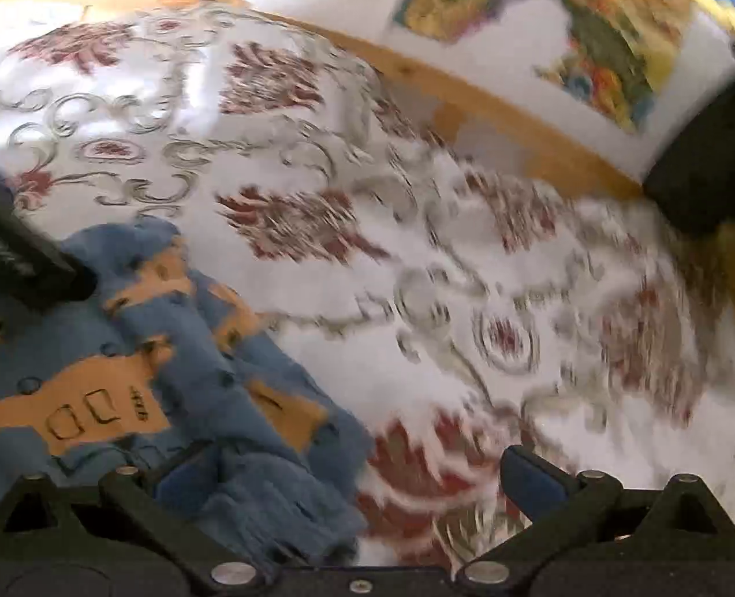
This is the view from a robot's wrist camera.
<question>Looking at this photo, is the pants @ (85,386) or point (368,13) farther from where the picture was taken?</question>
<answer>Point (368,13)</answer>
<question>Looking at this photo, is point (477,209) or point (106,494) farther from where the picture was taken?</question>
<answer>Point (477,209)</answer>
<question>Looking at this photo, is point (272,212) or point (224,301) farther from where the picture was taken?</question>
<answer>Point (272,212)</answer>
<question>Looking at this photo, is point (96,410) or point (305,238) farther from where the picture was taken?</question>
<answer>Point (305,238)</answer>
